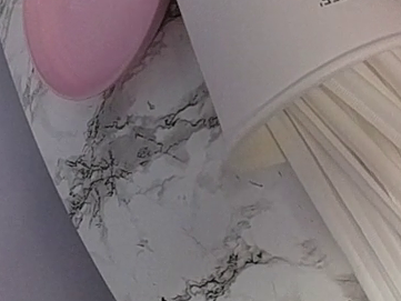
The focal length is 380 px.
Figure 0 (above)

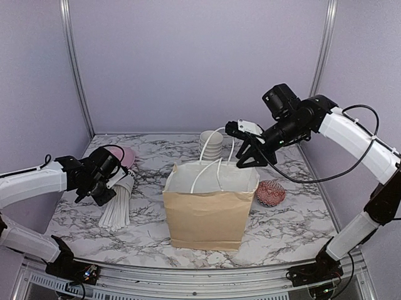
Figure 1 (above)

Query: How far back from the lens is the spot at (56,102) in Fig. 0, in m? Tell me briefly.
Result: About 0.339 meters from the camera.
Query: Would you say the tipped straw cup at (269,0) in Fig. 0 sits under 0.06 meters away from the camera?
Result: no
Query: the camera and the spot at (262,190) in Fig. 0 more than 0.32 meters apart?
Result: no
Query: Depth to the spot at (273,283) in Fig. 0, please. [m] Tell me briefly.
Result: Around 0.213 meters.
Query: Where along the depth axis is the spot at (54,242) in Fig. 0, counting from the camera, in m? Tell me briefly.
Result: Maybe 0.377 meters.
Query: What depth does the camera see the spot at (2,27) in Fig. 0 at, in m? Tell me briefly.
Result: Around 0.414 meters.
